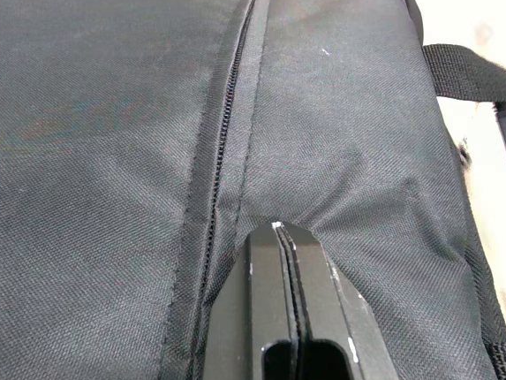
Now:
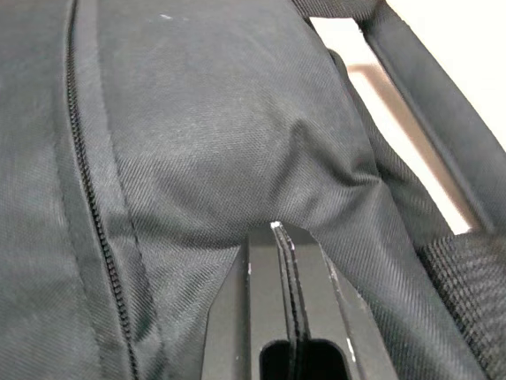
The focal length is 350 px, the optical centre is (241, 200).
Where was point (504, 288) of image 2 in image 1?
out of view
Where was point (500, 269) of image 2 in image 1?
out of view
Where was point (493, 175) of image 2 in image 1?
out of view
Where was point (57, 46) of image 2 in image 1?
[230, 40]
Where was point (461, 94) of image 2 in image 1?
out of view
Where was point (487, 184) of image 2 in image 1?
out of view
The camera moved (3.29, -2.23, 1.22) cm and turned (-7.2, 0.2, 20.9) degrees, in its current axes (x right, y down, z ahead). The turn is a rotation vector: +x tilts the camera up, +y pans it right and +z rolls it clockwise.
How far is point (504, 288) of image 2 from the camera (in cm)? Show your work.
In image 1: out of view, so can't triangulate
Estimated depth ≈ 8.7 cm
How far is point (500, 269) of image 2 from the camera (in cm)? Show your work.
In image 1: out of view, so can't triangulate
Estimated depth ≈ 9.1 cm
